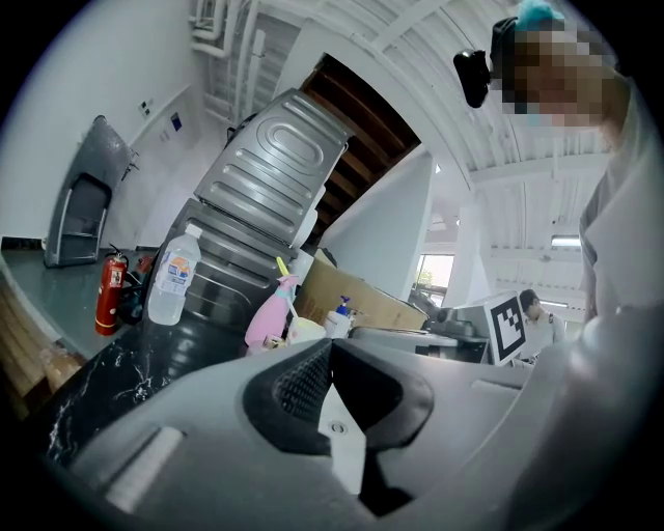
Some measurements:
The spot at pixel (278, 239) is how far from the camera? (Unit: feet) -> around 2.2 ft
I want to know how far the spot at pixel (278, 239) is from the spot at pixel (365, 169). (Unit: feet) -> around 5.2 ft
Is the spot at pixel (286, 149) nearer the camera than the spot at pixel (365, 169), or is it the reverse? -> the spot at pixel (286, 149)
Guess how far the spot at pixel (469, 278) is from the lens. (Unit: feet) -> around 4.5 ft
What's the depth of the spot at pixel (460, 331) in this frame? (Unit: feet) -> around 0.4 ft
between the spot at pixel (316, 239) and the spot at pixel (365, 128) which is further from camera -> the spot at pixel (316, 239)
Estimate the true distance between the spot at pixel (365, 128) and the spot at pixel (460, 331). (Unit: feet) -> around 6.4 ft
